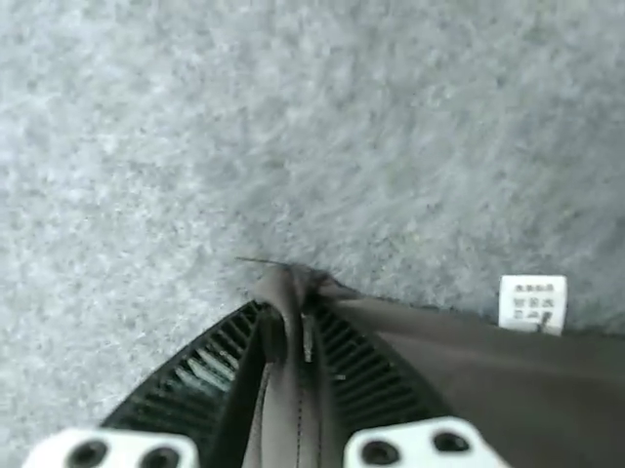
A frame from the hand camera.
### Let's figure out how wide the white label is.
1.7 centimeters

### Depth of the white label from the viewer?
11.5 centimeters

